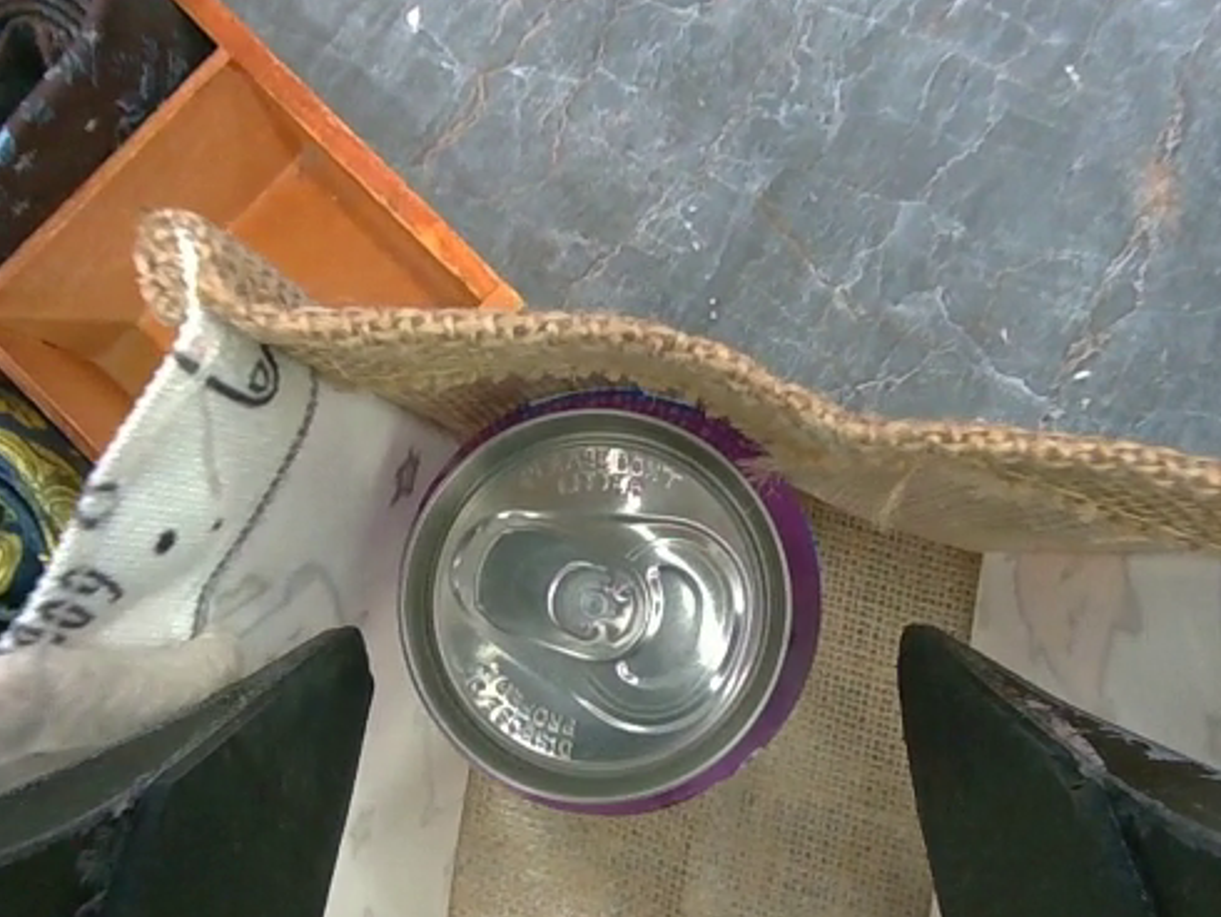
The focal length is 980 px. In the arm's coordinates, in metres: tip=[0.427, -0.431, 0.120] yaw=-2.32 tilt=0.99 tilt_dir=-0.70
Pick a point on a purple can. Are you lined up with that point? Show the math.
Purple can: pixel (614, 589)
Where the gripper would land if it went straight down: (627, 644)
Offset right in the picture ≈ 0.000 m
Offset up in the picture ≈ 0.008 m
Picture right, in the arm's axes = (cos(yaw), sin(yaw)) = (cos(-2.32), sin(-2.32)) = (-0.681, -0.732)
Picture up, in the arm's axes = (-sin(yaw), cos(yaw)) = (0.732, -0.681)
Move = offset right × picture right + offset up × picture up = 0.000 × (-0.681, -0.732) + 0.008 × (0.732, -0.681) = (0.006, -0.005) m
Target = tip + move = (0.427, -0.431) + (0.006, -0.005) = (0.433, -0.436) m
Length of the move = √(0.006² + (-0.005)²) = 0.008 m
Lined up (within 0.02 m)? 0.008 < 0.02, so yes
